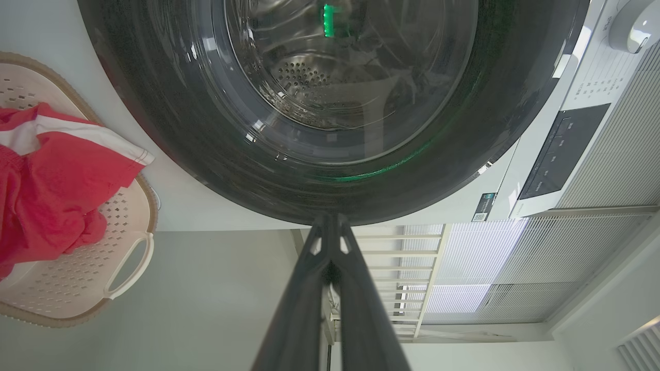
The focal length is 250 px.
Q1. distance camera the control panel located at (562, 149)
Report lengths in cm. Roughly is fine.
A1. The control panel located at (562, 149) sits about 35 centimetres away.

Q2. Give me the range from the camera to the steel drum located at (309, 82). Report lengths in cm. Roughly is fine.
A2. Estimated at 35 centimetres.

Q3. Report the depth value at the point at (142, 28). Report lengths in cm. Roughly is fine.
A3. Roughly 25 centimetres.

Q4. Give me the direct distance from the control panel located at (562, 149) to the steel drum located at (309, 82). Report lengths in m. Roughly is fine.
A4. They're about 0.37 metres apart.

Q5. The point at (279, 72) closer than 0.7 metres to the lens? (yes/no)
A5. Yes

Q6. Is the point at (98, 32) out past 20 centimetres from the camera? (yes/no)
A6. Yes

